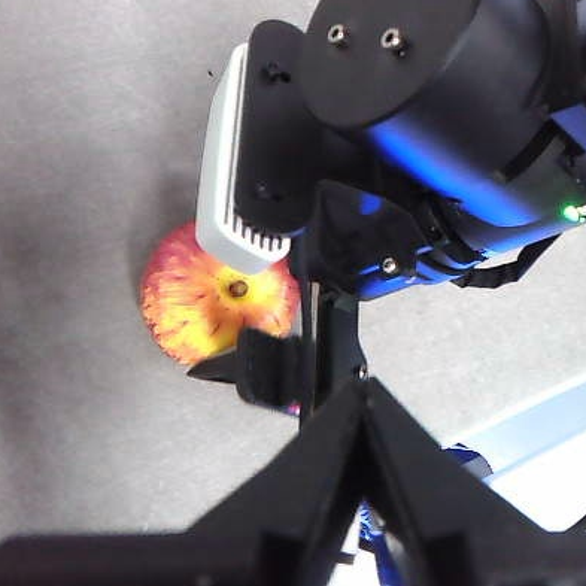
How far away from the fingertips is the apple at 199,300? 19.6 centimetres
